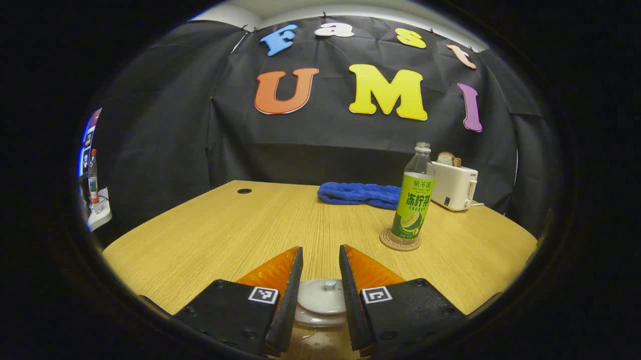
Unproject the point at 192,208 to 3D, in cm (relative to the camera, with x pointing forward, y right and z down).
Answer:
(34.3, -36.3, 8.1)

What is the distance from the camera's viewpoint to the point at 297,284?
8.8 cm

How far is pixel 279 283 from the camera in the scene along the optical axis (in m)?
0.081

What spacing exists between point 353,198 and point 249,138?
53.7 cm

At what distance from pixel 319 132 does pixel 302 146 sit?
93 millimetres

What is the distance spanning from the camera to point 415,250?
0.754 feet

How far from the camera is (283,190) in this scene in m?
0.579

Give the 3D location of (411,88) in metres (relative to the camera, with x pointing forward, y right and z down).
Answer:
(0.491, 0.404, -0.474)

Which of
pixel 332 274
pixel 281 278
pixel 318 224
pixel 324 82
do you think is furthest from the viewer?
pixel 324 82

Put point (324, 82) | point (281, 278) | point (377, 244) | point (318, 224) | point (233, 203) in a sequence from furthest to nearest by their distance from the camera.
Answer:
point (324, 82) → point (233, 203) → point (318, 224) → point (377, 244) → point (281, 278)

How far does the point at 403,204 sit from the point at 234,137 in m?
0.746

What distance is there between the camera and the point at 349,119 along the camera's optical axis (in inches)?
22.70

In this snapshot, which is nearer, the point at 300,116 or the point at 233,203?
the point at 233,203

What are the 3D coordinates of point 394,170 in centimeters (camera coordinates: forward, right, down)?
(58.4, 29.7, -6.0)

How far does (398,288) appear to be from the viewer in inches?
2.42

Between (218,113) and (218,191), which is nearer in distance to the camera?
(218,191)

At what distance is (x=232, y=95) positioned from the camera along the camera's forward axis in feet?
2.013

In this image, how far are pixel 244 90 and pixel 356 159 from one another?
0.680 metres

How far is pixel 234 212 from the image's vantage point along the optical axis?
36.8 cm

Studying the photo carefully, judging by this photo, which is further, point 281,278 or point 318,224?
point 318,224

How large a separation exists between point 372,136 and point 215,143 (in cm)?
74.3

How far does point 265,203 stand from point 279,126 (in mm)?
386

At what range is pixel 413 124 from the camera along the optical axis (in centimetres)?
52.8
